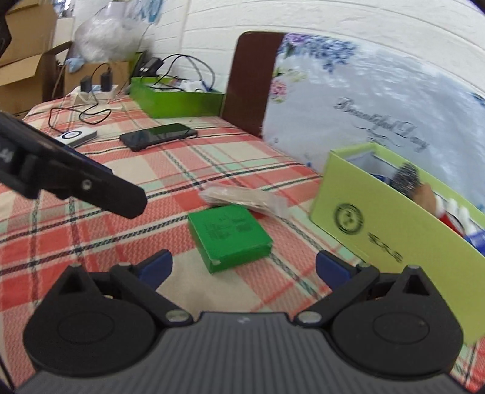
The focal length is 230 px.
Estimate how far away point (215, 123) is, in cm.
54.0
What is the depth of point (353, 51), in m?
0.29
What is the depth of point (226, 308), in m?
0.15
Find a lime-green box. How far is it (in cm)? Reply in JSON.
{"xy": [379, 230], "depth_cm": 19.5}
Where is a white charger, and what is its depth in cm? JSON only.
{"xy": [76, 136], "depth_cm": 31.9}
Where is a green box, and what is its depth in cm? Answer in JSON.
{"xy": [230, 236], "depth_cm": 19.5}
